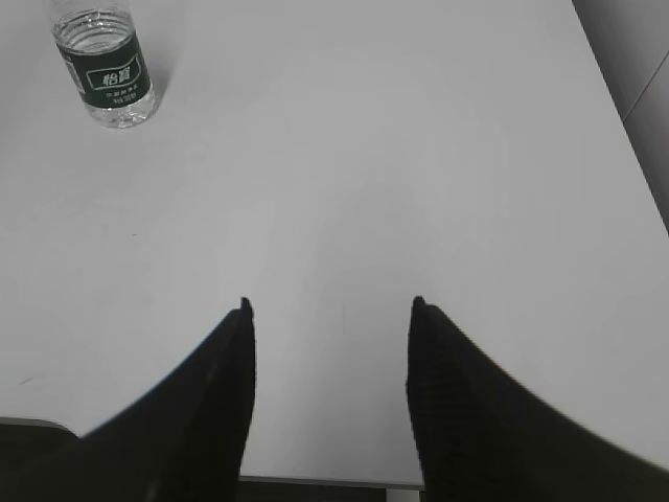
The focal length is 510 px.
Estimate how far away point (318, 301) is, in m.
0.367
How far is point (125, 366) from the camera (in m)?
0.333
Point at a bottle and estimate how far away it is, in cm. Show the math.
Location: (104, 67)
Opposite edges: (68, 70), (140, 47)
Apparent span = sqrt((140 - 68)**2 + (70 - 47)**2) = 76 px
Physical span ~ 5.6 cm
Distance from the camera = focal length * physical span / apparent span = 510 * 5.6 / 76 = 37.6 cm
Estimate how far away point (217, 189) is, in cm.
42.1
